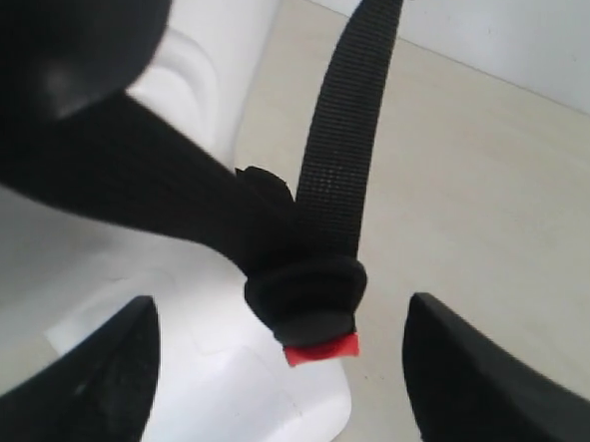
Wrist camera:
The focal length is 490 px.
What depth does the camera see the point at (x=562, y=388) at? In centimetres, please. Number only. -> 8.1
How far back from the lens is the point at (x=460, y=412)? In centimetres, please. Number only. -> 9.0
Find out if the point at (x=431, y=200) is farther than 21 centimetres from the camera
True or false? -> True.
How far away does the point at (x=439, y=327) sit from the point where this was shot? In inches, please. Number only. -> 3.9
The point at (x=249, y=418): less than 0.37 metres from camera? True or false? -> True.
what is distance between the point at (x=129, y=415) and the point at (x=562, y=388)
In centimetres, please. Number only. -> 7.7
